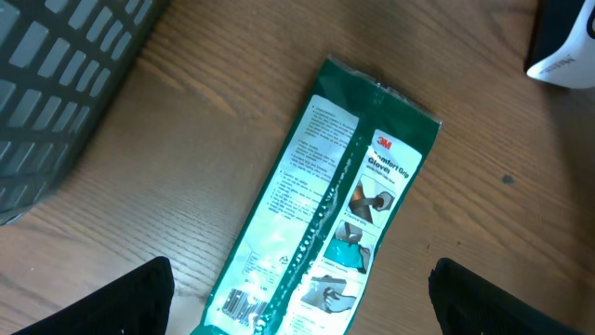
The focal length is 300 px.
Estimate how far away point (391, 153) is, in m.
0.296
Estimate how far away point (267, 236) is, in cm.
27.9
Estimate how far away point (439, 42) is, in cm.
34.8
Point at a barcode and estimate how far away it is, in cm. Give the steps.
Location: (244, 307)
Opposite edges: (227, 299), (259, 316)
Size in the image = sqrt((259 - 227)^2 + (316 - 299)^2) = 36 px
Physical size: about 3.4 cm
Distance = focal length * physical size / size in the image = 300 * 3.4 / 36 = 28.3 cm
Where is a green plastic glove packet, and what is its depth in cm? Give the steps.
Location: (288, 291)
Opposite edges: (259, 194), (376, 251)
Size in the image = sqrt((376 - 259)^2 + (251 - 194)^2) = 130 px
Physical size: about 12.8 cm
Distance = focal length * physical size / size in the image = 300 * 12.8 / 130 = 29.5 cm
